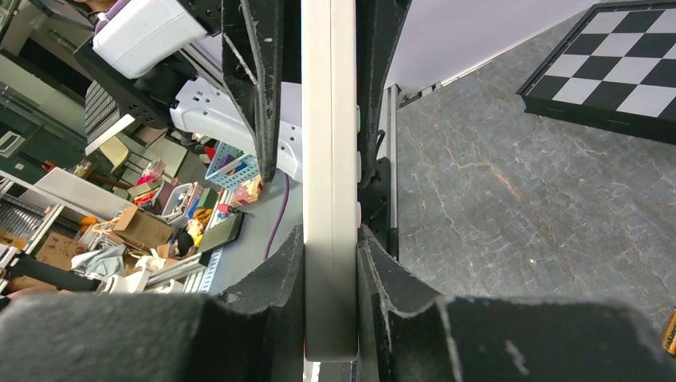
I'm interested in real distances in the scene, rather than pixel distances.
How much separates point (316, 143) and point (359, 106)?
0.111 ft

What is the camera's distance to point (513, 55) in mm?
553

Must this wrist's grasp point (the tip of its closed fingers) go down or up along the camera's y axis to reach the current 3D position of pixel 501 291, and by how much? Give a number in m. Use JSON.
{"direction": "down", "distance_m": 0.089}

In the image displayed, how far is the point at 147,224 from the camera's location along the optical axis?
2.650 meters

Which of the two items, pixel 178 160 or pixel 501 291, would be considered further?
pixel 178 160

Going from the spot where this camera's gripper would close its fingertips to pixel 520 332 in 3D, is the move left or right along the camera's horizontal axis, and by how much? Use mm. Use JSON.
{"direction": "right", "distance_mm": 19}

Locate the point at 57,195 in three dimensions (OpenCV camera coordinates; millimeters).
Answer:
(-2660, 31, 3260)

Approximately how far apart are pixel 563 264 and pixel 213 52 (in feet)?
2.272

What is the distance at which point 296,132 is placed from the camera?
1.508 ft

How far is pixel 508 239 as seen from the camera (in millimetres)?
390

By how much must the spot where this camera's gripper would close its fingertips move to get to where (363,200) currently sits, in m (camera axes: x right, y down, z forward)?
(0.042, -0.005, 0.369)

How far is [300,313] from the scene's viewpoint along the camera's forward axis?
11.6 cm

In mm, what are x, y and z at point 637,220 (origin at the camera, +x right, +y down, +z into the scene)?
(283, 27, 321)

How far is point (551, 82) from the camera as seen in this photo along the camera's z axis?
42.6cm

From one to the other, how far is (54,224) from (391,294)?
164.54 inches

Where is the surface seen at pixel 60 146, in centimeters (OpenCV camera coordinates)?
(-352.0, -57.9, 435.2)

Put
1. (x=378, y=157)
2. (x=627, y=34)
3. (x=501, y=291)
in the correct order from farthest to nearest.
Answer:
(x=378, y=157) > (x=627, y=34) > (x=501, y=291)

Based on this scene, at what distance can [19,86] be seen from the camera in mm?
4091

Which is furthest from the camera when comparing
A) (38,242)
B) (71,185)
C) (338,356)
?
(71,185)

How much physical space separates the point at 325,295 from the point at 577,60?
0.467 meters

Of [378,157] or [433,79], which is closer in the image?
[378,157]

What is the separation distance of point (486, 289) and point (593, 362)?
384 mm

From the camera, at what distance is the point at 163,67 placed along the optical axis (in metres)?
0.431

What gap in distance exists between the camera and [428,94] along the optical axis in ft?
2.098

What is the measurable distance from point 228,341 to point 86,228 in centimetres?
423.1

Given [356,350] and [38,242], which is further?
[38,242]

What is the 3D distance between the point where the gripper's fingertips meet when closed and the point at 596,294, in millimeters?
297
